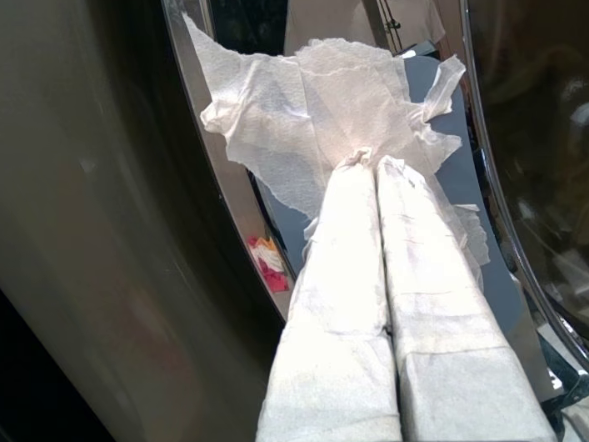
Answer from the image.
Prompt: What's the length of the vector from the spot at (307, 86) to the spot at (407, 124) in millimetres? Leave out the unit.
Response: 27

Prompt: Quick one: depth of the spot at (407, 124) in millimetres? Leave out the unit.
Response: 135

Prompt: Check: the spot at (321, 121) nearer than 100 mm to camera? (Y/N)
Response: N.

